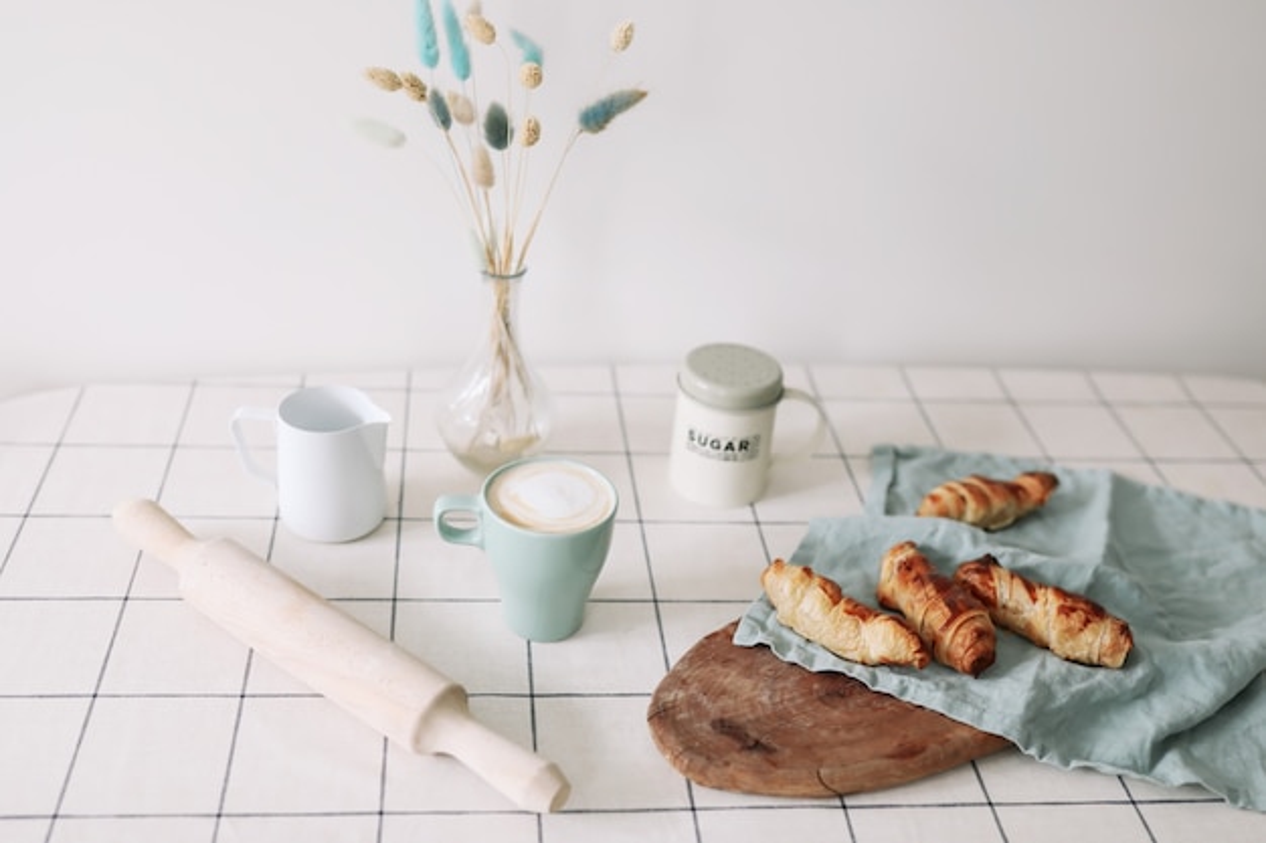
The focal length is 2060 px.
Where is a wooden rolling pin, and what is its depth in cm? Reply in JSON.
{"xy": [340, 653], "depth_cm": 129.9}
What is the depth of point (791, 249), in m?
1.702
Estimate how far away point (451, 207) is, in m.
1.630
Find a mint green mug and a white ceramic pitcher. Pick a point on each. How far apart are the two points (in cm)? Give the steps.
Mint green mug: pixel (536, 538), depth ≈ 133.3 cm
White ceramic pitcher: pixel (322, 461), depth ≈ 141.8 cm
Offset in the image plane ≈ 15.9 cm
Depth offset = 141.8 − 133.3 = 8.5 cm
Straight-line distance = √(offset in the image plane² + depth offset²) = √(15.9² + 8.5²) = 18.0 cm
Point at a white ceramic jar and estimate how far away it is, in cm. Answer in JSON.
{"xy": [729, 423], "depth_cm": 150.9}
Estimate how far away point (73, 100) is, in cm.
154.1
